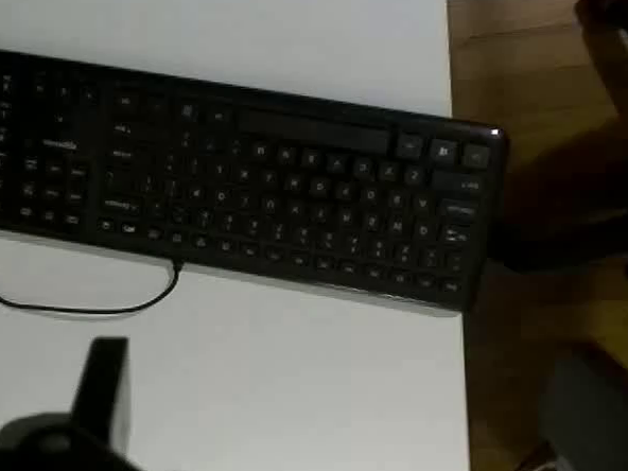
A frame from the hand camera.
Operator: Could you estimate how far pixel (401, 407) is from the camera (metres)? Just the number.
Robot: 0.645
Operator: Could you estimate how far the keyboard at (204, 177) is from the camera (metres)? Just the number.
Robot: 0.591
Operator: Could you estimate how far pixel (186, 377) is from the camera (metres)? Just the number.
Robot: 0.640
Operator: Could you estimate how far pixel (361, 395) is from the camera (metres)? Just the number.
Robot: 0.642
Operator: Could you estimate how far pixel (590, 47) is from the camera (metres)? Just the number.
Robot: 1.318
